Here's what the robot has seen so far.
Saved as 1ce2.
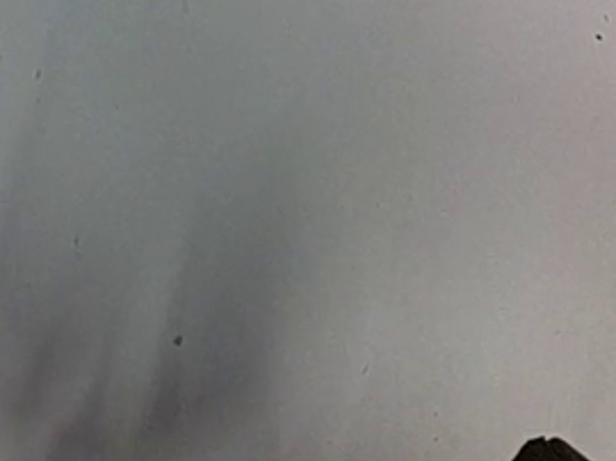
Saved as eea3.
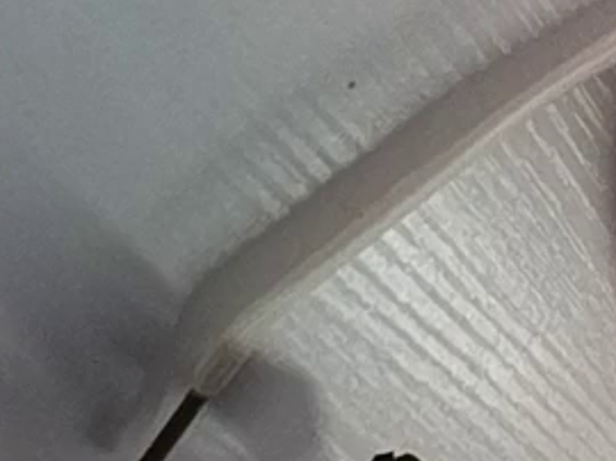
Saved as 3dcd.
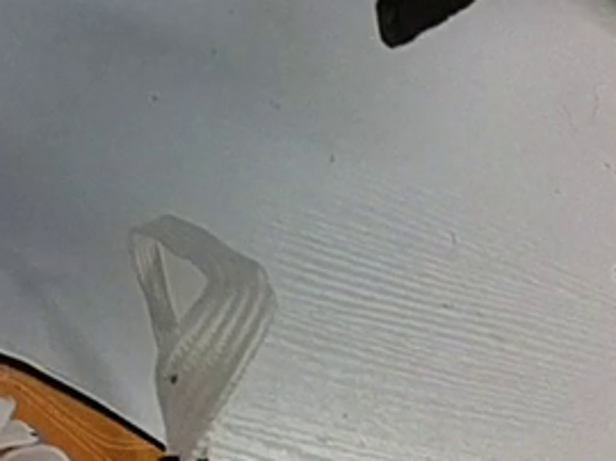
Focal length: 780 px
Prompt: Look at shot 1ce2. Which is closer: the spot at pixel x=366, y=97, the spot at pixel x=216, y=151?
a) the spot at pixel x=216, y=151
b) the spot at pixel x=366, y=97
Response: a

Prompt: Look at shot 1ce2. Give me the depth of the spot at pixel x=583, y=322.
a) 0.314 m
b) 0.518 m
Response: b

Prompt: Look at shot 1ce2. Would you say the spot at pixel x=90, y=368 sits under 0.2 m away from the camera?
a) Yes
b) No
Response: b

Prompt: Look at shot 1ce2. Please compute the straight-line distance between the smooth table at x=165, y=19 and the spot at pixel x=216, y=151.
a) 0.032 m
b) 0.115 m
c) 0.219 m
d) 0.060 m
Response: d

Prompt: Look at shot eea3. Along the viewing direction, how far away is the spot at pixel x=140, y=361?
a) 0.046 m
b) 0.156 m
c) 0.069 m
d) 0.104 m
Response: d

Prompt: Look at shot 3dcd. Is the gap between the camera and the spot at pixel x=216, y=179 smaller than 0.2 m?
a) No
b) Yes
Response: a

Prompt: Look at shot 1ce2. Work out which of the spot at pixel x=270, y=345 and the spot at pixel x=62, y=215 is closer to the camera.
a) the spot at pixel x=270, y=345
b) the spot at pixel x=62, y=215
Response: b

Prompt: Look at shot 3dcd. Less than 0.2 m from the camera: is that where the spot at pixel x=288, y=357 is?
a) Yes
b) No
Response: b

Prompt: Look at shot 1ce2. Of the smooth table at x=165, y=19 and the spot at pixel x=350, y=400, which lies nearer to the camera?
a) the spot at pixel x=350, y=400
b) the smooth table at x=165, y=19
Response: b

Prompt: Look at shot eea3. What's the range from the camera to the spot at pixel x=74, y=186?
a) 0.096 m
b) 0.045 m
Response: a

